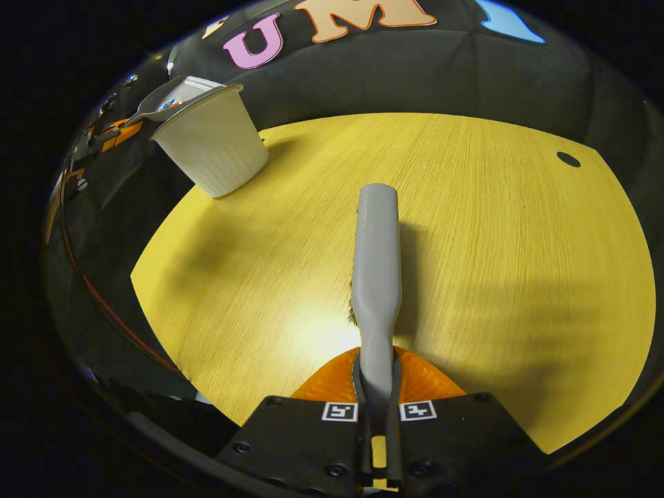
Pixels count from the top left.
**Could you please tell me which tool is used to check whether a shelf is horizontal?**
A spirit level

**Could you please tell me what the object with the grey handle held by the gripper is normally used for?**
It looks like a hand brush, which is normally used for sweeping up dust and crumbs.

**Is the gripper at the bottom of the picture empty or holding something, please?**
It is holding something, with its jaws closed around a grey handle.

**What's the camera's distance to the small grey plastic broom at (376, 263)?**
11.8 centimeters

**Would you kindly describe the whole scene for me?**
A black and orange gripper holds a grey-handled brush above a yellowish wood-grain table. A white ribbed bin is at the upper left, with another gripper near it. Large colourful letters are fixed to a dark surface in the background.

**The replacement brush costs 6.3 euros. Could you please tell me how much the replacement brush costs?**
6.3 euros

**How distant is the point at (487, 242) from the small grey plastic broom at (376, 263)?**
10.7 centimeters

